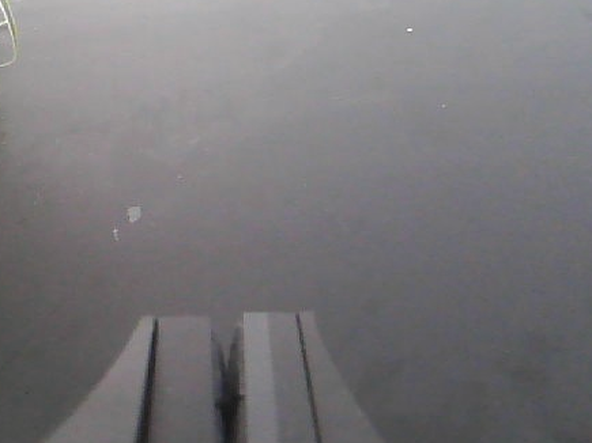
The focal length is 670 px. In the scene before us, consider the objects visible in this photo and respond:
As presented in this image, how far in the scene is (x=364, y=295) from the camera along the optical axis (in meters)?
0.311

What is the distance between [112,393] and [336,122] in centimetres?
34.8

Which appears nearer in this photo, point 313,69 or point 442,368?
point 442,368

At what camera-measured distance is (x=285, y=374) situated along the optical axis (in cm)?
10.0

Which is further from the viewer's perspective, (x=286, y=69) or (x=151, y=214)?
(x=286, y=69)

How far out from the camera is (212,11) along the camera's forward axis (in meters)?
0.588

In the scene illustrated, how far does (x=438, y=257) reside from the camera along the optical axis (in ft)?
1.071

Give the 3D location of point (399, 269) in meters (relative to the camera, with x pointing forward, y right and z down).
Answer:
(0.322, 0.048, 0.022)

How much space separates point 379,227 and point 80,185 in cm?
18.1

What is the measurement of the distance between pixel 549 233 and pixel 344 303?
10.6 cm

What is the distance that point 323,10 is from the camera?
566 millimetres

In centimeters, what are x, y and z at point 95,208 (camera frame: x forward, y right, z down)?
(37.7, -11.5, -0.7)

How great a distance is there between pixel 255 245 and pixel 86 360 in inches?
3.96

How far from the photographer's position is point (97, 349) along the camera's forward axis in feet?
0.970

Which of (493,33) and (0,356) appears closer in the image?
(0,356)

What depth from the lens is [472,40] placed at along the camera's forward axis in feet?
1.639

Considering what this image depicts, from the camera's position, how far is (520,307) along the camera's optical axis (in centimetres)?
29.9

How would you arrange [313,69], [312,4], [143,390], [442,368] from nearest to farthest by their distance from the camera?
[143,390] < [442,368] < [313,69] < [312,4]

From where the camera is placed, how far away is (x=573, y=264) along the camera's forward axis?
0.318 m

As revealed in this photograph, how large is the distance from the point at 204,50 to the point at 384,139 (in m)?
0.192

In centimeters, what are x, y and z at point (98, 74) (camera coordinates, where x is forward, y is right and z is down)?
(51.7, -15.6, -11.7)

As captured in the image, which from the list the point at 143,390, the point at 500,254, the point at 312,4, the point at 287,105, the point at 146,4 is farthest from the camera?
the point at 146,4

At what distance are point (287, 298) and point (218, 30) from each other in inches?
12.46
